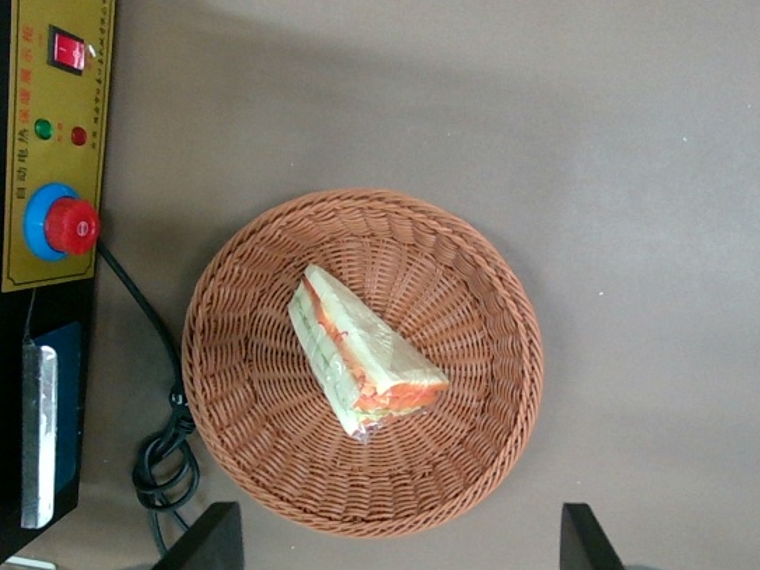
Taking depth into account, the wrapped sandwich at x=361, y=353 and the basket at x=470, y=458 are 0.157 m apart.
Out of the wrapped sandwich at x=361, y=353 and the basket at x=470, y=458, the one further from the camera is the basket.
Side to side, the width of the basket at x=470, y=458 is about 0.291 m.
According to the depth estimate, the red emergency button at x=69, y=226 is 0.400 m from the camera.
